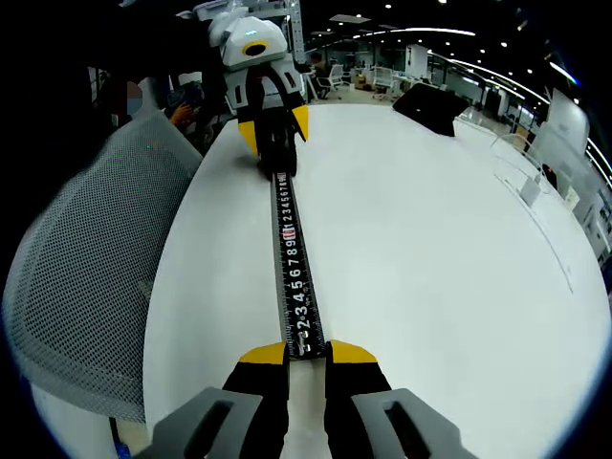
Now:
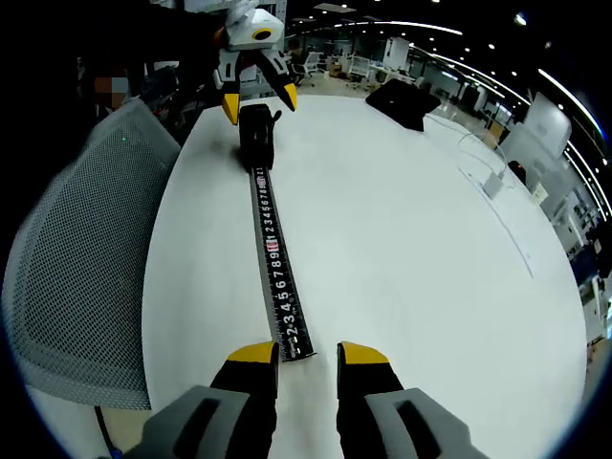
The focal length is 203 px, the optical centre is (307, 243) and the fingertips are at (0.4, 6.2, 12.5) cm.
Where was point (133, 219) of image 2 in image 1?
[148, 227]
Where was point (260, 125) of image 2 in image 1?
[278, 128]
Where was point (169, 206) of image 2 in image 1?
[186, 215]
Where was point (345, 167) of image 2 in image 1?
[375, 175]
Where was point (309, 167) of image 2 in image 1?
[335, 176]
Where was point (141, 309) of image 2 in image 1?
[146, 316]
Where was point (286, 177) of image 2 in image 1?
[311, 187]
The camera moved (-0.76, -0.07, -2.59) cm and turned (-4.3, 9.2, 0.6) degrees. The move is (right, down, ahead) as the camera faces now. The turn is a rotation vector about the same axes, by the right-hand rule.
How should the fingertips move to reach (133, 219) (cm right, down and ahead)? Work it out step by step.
Same point in image 1: (148, 227)
Lens distortion: too large to triangulate
Estimated depth ≈ 19.9 cm
Right of the camera ≈ -23.6 cm
Down from the camera ≈ -3.2 cm
From the fingertips = (right, down, depth) - fingertips = (-23.6, -3.2, 19.9) - (0.4, 6.2, 12.5) = (-24.0, -9.4, 7.4) cm
If I closed now, would that point be between the fingertips? no
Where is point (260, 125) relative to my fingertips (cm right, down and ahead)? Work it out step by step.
Same point in image 1: (278, 128)
Lens distortion: too large to triangulate
Estimated depth ≈ 23.1 cm
Right of the camera ≈ -6.2 cm
Down from the camera ≈ -15.5 cm
From the fingertips = (right, down, depth) - fingertips = (-6.2, -15.5, 23.1) - (0.4, 6.2, 12.5) = (-6.6, -21.7, 10.6) cm
If I closed now, would that point be between the fingertips? no
